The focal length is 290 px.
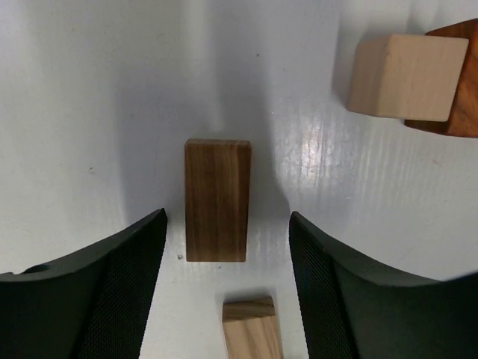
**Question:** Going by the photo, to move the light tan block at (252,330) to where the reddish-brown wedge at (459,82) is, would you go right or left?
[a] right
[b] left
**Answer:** a

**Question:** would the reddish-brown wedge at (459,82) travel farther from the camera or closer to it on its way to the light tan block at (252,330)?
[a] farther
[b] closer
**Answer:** a

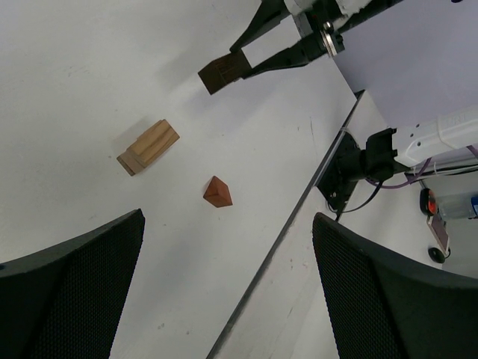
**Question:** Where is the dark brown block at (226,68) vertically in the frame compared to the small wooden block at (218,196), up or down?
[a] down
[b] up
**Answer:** b

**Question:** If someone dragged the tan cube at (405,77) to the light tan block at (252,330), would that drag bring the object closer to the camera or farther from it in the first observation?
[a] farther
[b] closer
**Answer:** a

